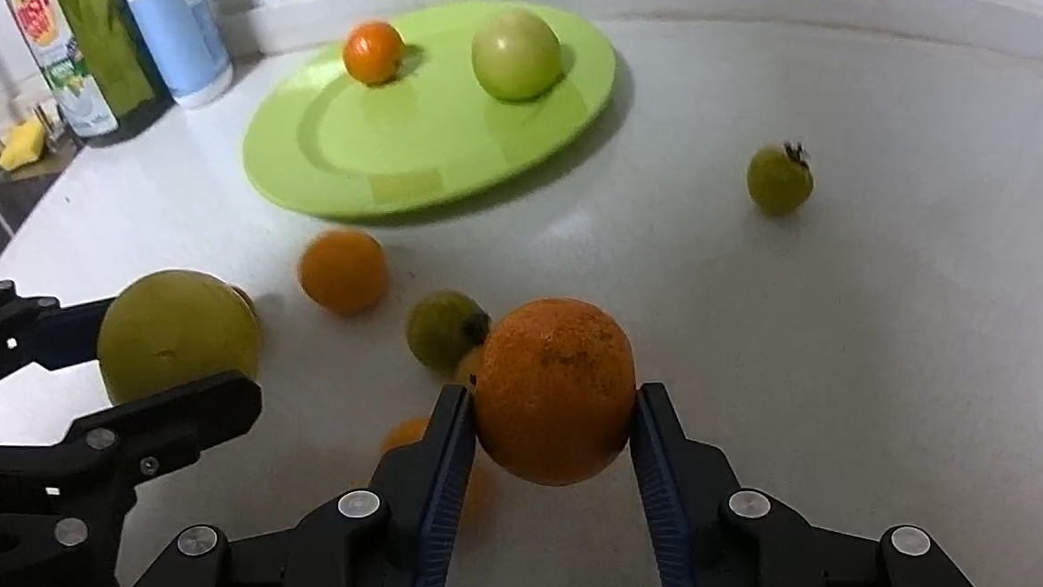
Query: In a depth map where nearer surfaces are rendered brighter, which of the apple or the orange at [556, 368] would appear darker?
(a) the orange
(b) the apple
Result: (b) the apple
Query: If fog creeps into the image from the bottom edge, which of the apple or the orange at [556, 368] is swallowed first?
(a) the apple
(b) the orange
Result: (b) the orange
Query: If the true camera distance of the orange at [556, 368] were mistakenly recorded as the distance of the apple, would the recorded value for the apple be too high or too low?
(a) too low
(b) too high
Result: (a) too low
